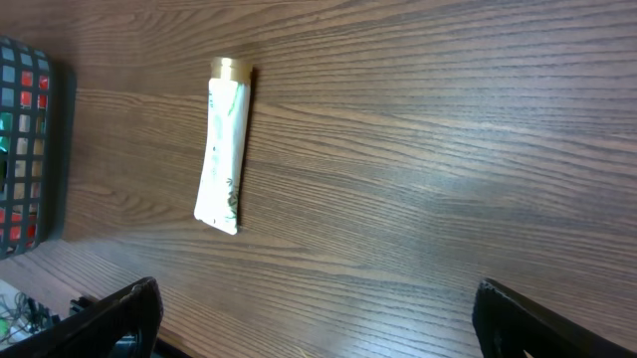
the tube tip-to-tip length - 8.3 in
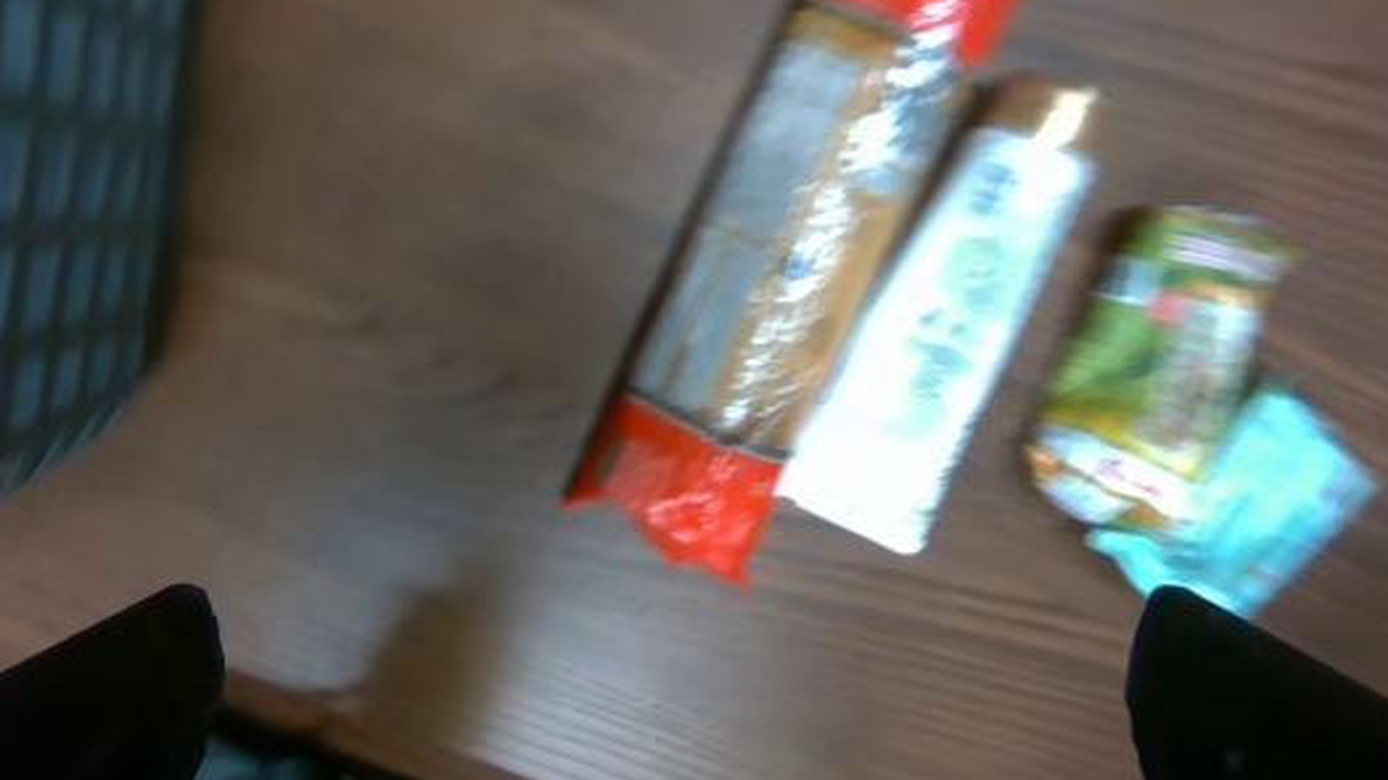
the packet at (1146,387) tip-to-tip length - 5.6 in
